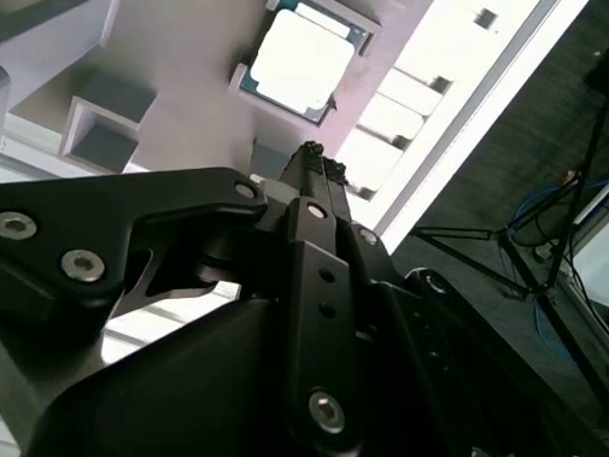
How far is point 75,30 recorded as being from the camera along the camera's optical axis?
0.633 ft

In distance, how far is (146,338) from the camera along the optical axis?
1.239 feet

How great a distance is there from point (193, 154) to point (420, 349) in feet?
0.736

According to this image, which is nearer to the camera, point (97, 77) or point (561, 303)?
point (97, 77)

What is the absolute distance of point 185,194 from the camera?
100 millimetres

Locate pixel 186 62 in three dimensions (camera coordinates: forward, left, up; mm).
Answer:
(250, 64, 89)

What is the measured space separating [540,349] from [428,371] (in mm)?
1798

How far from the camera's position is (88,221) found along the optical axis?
0.080 m

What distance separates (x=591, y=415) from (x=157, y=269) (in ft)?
7.262

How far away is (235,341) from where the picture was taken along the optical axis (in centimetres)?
7.7

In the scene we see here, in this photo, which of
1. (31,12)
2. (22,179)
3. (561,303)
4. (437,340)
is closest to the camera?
(437,340)

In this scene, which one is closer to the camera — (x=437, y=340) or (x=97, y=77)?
(x=437, y=340)

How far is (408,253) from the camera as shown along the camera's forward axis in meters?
1.411

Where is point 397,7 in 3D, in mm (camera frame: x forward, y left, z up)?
(238, -47, 111)

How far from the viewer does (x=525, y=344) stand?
1.643 meters

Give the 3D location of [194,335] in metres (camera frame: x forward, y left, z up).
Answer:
(0.075, 0.017, -0.017)

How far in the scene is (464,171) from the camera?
4.167ft

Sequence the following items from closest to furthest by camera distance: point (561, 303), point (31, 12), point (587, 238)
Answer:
point (31, 12) → point (561, 303) → point (587, 238)

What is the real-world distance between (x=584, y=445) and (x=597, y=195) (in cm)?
110.4

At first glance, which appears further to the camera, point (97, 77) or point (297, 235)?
point (97, 77)

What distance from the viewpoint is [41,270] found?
67mm

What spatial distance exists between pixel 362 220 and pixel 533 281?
2.841 ft

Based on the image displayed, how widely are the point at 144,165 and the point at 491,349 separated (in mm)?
235
